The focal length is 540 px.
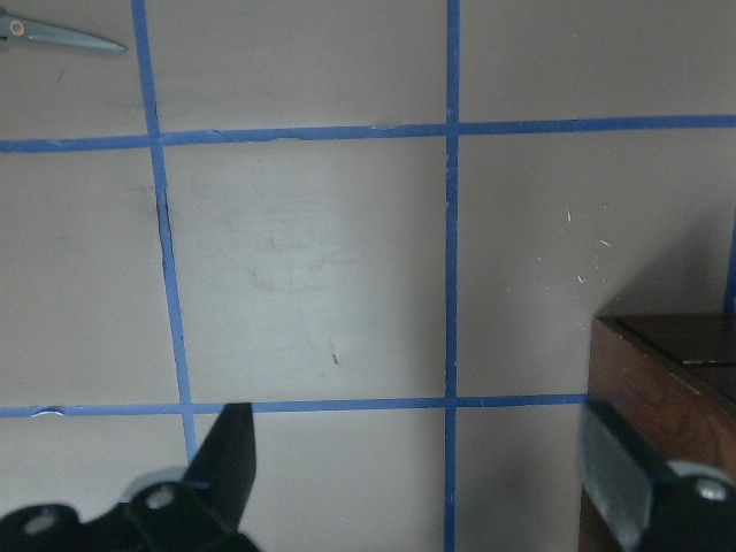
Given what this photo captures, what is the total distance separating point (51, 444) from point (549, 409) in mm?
457

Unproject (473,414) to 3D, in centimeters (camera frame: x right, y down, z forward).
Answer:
(8.6, 12.6, 48.5)

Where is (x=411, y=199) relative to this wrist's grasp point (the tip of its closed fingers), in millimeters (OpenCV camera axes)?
(16, -100, 282)

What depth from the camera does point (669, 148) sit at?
0.430 meters

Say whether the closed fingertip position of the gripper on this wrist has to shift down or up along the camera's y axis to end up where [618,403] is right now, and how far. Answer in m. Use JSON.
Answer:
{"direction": "down", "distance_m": 0.063}

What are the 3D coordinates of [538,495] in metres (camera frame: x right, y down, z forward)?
(0.151, 0.207, 0.503)

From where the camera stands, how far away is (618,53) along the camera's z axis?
0.415m

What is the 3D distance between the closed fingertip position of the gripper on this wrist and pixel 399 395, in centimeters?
32.9

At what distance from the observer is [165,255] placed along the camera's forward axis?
0.453 meters

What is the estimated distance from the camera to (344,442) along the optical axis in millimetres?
492

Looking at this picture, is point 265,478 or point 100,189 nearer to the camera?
point 100,189

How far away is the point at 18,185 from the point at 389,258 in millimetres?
311

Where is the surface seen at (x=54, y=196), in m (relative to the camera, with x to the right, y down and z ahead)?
(-0.266, -0.065, 0.442)

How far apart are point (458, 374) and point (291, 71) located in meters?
0.288

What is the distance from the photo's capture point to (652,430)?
0.373m

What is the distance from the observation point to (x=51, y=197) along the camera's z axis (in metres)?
0.442

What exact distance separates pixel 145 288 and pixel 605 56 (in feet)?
1.371

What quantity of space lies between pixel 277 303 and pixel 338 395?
3.92 inches

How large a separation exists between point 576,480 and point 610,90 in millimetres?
345

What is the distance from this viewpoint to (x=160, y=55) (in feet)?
1.369

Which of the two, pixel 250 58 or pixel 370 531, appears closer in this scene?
pixel 250 58

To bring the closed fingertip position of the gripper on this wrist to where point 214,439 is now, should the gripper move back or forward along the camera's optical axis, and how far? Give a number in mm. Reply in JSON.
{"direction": "back", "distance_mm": 39}

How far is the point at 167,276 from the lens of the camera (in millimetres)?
457

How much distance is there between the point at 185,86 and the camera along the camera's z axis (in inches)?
16.62

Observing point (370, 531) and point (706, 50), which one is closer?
point (706, 50)
